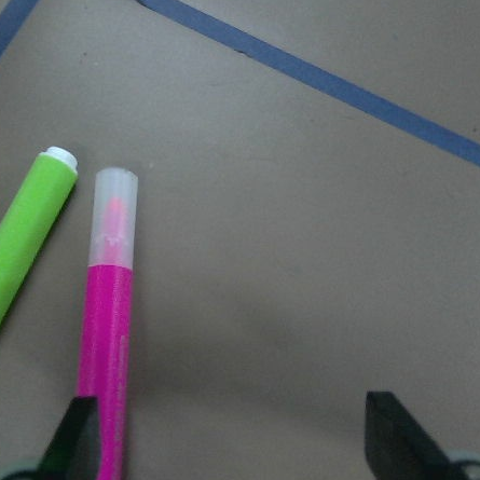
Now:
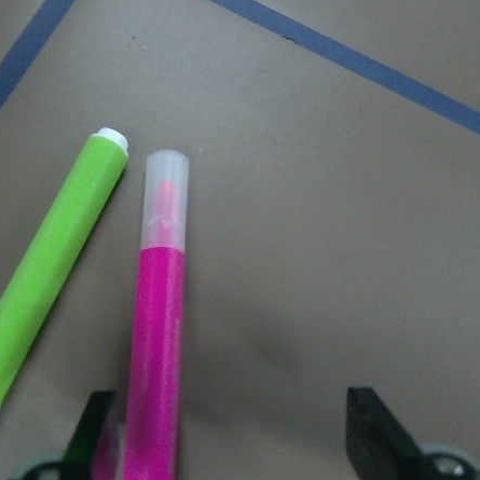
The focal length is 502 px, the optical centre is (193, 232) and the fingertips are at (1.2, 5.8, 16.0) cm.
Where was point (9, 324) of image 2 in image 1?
out of view
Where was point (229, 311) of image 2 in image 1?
[178, 323]
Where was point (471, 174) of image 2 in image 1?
[424, 183]
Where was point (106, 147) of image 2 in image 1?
[53, 166]
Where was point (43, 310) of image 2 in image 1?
out of view
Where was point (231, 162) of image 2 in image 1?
[182, 177]
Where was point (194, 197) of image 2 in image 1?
[145, 212]
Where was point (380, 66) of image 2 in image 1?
[333, 78]
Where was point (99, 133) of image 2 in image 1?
[47, 152]
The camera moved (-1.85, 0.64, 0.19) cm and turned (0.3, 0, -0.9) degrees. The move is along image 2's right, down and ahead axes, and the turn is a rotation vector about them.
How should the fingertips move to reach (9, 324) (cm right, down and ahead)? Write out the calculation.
Match in image 1: out of view, so can't triangulate
Estimated depth ≈ 15.9 cm
Right of the camera = (x − centre x) × depth ÷ focal length = (9 − 193) × 15.9 ÷ 502 = -5.8 cm
Down from the camera = (y − centre y) × depth ÷ focal length = (324 − 232) × 15.9 ÷ 502 = 2.9 cm
Offset = (right, down, depth) − fingertips = (-5.8, 2.9, 15.9) − (1.2, 5.8, 16.0) = (-7.0, -2.9, -0.1) cm
If I closed now, would that point be between the fingertips? no
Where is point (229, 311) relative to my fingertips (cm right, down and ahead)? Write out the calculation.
Match in image 1: (178, 323)
Lens distortion: small
Corrected for the turn = (178, 323) rotated by (-0.3, 0, 0.9) degrees = (177, 325)
Parallax in x = 177 − 229 = -52 px
Pixels from centre = 177 − 193 = -16 px
Depth = (focal length × move right − pixels from centre × move ahead) ÷ parallax = (502 × (-1.85) − (-16) × 0.19) ÷ (-52) = (-928.7 − (-3.04)) ÷ (-52) = -925.66 ÷ (-52) = 17.8 cm
Right of the camera = (x − centre x) × depth ÷ focal length = (229 − 193) × 17.8 ÷ 502 = 1.3 cm
Down from the camera = (y − centre y) × depth ÷ focal length = (311 − 232) × 17.8 ÷ 502 = 2.8 cm
Offset = (right, down, depth) − fingertips = (1.3, 2.8, 17.8) − (1.2, 5.8, 16.0) = (0.1, -3.0, 1.8) cm
If I closed now, would that point be between the fingertips? no
